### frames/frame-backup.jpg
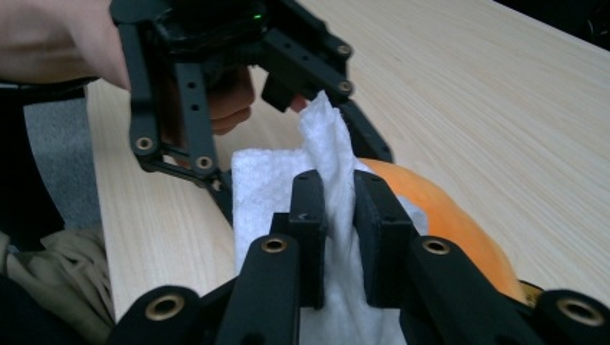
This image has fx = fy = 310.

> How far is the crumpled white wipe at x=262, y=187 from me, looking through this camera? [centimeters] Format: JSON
{"answer_cm": 10.2}
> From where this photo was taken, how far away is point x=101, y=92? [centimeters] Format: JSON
{"answer_cm": 33.1}
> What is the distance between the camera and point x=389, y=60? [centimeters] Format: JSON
{"answer_cm": 37.9}
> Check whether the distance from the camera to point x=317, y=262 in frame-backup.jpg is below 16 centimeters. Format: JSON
{"answer": true}
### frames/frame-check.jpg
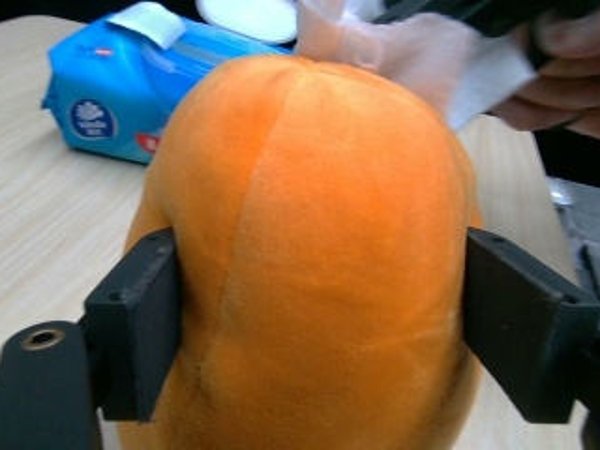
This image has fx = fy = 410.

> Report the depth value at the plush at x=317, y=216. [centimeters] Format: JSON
{"answer_cm": 7.2}
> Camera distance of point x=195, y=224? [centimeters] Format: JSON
{"answer_cm": 7.9}
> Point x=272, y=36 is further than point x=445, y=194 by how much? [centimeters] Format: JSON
{"answer_cm": 24.3}
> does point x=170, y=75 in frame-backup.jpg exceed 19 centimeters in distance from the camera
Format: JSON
{"answer": false}
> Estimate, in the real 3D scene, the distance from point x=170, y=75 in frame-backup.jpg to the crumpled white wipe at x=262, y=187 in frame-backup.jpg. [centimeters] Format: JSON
{"answer_cm": 7.7}
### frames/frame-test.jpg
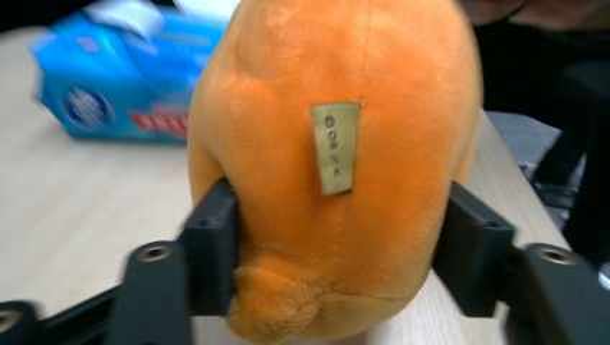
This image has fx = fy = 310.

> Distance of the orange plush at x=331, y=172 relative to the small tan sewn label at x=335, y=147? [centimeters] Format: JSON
{"answer_cm": 0.6}
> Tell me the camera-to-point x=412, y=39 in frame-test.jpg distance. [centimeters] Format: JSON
{"answer_cm": 6.9}
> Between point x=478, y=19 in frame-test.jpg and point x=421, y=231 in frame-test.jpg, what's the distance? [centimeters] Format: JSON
{"answer_cm": 17.7}
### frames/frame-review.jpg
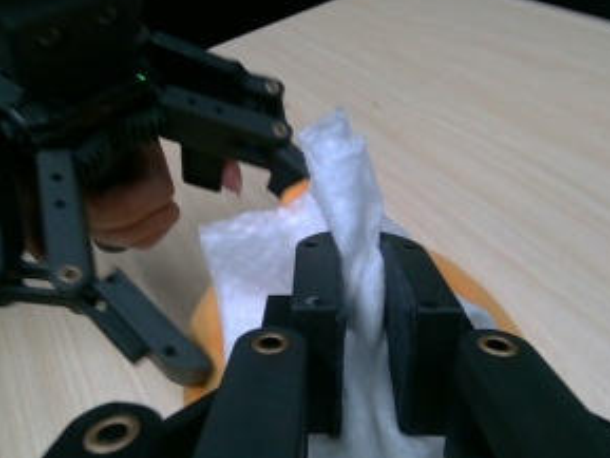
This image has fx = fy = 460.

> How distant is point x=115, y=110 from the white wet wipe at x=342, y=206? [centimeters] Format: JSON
{"answer_cm": 10.4}
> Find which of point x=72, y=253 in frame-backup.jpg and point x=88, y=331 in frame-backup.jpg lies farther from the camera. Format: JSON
{"answer": "point x=72, y=253 in frame-backup.jpg"}
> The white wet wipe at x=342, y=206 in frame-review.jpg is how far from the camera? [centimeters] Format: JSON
{"answer_cm": 10.5}
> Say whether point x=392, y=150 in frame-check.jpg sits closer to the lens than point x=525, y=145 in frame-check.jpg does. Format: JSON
{"answer": true}
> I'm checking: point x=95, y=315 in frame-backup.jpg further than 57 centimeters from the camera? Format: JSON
{"answer": false}
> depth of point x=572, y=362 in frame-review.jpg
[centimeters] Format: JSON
{"answer_cm": 21.5}
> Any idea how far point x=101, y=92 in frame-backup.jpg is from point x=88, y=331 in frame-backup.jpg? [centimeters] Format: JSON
{"answer_cm": 23.2}
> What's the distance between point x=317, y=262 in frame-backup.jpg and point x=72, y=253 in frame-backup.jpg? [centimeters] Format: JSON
{"answer_cm": 34.4}
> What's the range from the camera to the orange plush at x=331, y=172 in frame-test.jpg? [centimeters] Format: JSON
{"answer_cm": 7.2}
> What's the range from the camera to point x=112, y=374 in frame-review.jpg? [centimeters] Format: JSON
{"answer_cm": 24.2}
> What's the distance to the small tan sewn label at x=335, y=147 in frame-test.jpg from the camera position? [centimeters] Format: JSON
{"answer_cm": 7.1}
